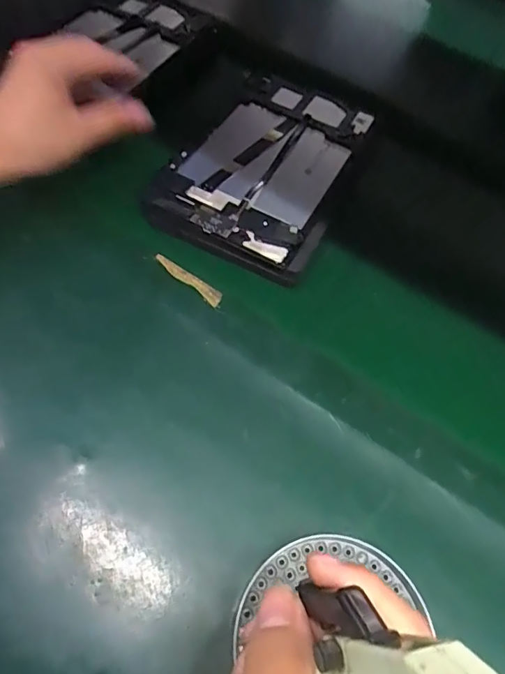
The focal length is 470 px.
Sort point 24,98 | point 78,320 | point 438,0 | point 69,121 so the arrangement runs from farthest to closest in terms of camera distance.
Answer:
point 438,0, point 78,320, point 69,121, point 24,98

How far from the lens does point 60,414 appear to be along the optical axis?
34.7cm

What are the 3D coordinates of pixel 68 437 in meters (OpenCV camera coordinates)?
(-0.130, 0.071, 0.336)

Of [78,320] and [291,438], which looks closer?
[291,438]

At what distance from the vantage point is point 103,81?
396mm

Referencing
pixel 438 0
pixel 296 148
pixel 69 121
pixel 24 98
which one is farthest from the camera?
pixel 438 0

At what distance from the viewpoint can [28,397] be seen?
35.2cm

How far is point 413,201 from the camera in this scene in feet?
3.433

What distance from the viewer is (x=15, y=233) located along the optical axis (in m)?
0.389

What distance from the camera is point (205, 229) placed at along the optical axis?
1.344 feet

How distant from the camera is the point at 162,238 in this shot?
416mm

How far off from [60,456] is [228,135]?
0.346 m

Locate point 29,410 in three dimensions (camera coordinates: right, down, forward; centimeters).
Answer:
(-16.2, 5.4, 34.5)

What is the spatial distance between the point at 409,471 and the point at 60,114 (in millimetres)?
349

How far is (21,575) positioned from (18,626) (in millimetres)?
27

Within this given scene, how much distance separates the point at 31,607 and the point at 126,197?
13.04 inches

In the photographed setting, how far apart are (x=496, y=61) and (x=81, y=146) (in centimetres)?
80.5

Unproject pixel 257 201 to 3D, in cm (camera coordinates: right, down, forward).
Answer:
(0.5, -12.4, 43.4)

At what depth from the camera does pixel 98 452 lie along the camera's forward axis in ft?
1.094

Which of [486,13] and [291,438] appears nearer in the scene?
[291,438]

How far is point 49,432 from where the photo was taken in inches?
13.28

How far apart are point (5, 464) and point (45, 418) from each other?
0.039 metres

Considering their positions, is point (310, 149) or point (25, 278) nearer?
point (25, 278)
